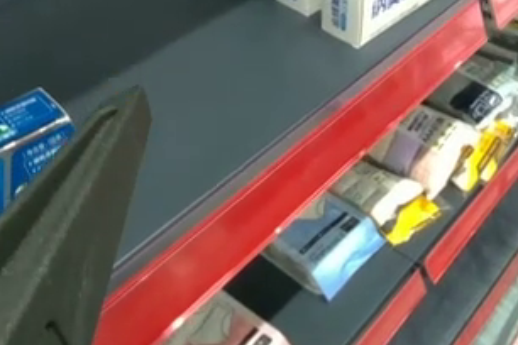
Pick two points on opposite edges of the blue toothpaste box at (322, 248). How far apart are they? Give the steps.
True size: about 12.5 cm
Opposite edges: (294, 279), (358, 211)
Size in the image = sqrt((358 - 294)^2 + (279 - 211)^2) = 93 px
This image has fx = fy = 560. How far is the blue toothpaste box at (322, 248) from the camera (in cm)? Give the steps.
Depth = focal length * true size / size in the image = 560 * 12.5 / 93 = 75.3 cm
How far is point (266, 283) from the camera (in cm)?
72.9
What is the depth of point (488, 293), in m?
1.151
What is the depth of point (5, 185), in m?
0.282
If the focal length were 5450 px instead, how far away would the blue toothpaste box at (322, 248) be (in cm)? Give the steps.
Depth = focal length * true size / size in the image = 5450 * 12.5 / 93 = 732.5 cm
